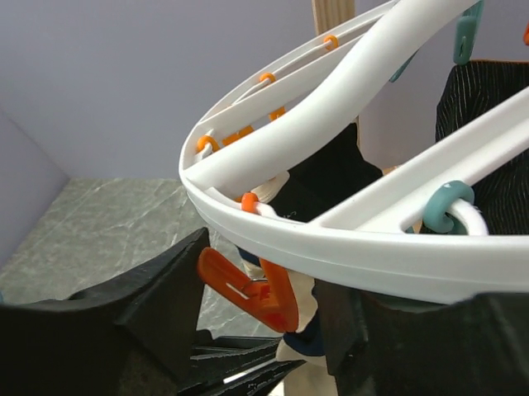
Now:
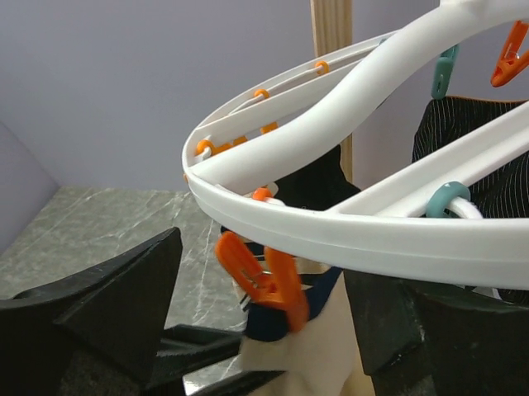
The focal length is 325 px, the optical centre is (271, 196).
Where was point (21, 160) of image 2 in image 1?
[29, 153]
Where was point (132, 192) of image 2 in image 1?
[140, 181]
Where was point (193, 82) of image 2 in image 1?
[192, 66]
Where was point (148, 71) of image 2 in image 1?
[146, 57]
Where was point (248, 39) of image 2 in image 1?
[246, 17]
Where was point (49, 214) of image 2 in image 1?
[60, 206]
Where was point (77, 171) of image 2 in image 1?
[84, 162]
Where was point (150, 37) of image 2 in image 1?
[145, 21]
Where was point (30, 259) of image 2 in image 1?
[45, 251]
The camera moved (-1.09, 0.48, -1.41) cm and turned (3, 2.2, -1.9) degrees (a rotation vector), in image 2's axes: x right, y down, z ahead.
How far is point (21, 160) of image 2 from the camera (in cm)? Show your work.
Same point in image 1: (29, 153)
Lens distortion: small
Corrected for the turn = (29, 153) rotated by (-3, -2.2, 1.9) degrees = (12, 161)
Parallax in x = 12 - 21 = -9 px, too small to triangulate
Depth: about 89.0 cm
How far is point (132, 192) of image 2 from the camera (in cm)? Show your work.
Same point in image 1: (140, 181)
Lens distortion: small
Corrected for the turn = (140, 181) rotated by (-3, -2.2, 1.9) degrees = (126, 193)
Parallax in x = 126 - 132 = -6 px, too small to triangulate
Depth: about 89.5 cm
